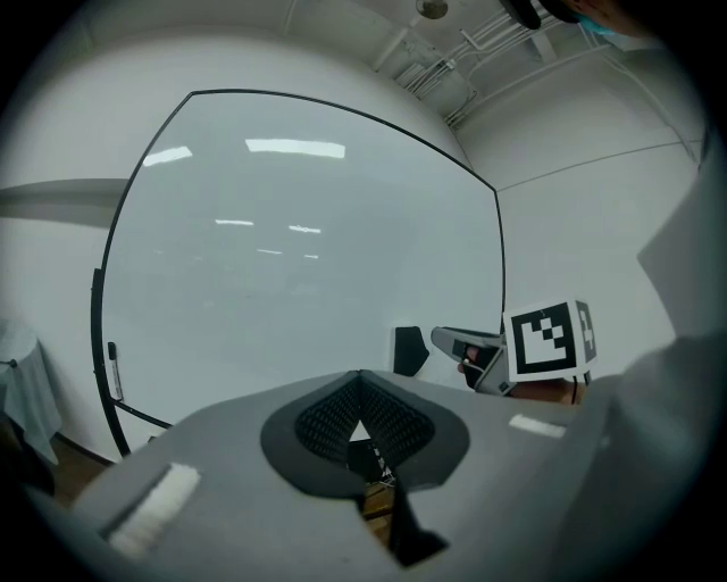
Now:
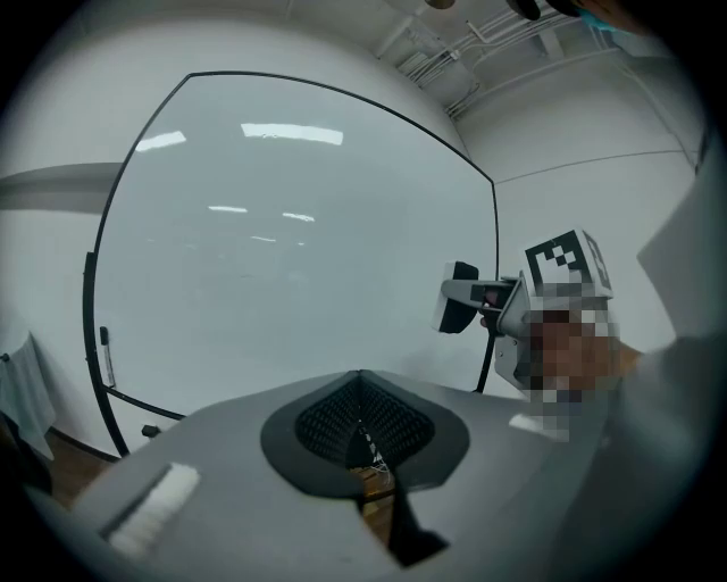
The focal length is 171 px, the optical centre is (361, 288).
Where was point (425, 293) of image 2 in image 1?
[429, 305]
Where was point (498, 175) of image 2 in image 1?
[499, 183]
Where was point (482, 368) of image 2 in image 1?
hidden
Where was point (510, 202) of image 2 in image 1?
[513, 210]
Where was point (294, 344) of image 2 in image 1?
[299, 357]
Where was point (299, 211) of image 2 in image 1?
[304, 224]
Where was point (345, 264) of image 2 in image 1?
[350, 277]
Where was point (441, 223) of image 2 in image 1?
[444, 234]
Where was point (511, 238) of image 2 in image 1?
[515, 247]
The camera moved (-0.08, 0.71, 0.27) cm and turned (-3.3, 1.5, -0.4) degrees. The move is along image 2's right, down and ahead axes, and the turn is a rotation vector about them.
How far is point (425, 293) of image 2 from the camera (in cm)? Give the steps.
In image 1: (429, 305)
Lens distortion: small
Without the rotation = (429, 305) rotated by (3.3, -1.5, 0.4) degrees = (424, 295)
Parallax in y = 295 - 293 = 2 px, too small to triangulate
Depth ≈ 41.7 cm
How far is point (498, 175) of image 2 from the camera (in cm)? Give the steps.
In image 1: (499, 183)
Lens distortion: too large to triangulate
Depth ≈ 100.3 cm
